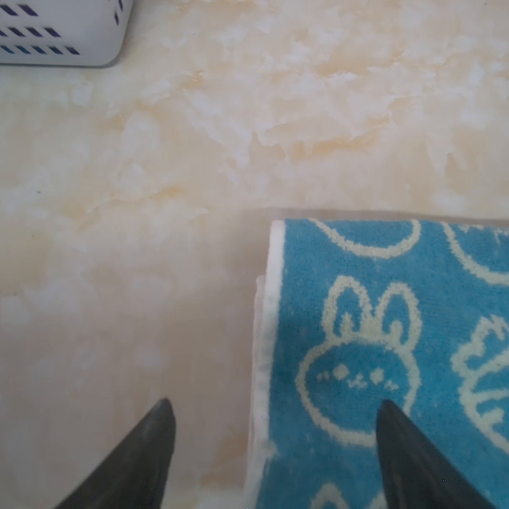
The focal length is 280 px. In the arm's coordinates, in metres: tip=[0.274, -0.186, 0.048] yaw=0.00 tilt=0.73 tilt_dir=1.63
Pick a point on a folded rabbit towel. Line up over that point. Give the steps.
Folded rabbit towel: at (493, 344)
Going straight down, the gripper lands at: (272, 402)
Error right in the image ≈ 0.090 m
Error up in the image ≈ 0.021 m
Image right, in the arm's axes = (cos(yaw), sin(yaw)) = (cos(0.00), sin(0.00)) = (1.000, 0.000)
Image up, in the arm's axes = (-sin(yaw), cos(yaw)) = (0.000, 1.000)
Move = error right * image right + error up * image up = 0.090 * (1.000, 0.000) + 0.021 * (0.000, 1.000) = (0.090, 0.021) m
Target = tip + move = (0.274, -0.186) + (0.090, 0.021) = (0.364, -0.165) m
Distance to move = sqrt(0.090^2 + 0.021^2) = 0.092 m
Lined up to begin with (within 0.02 m)? 0.092 >= 0.02, so no
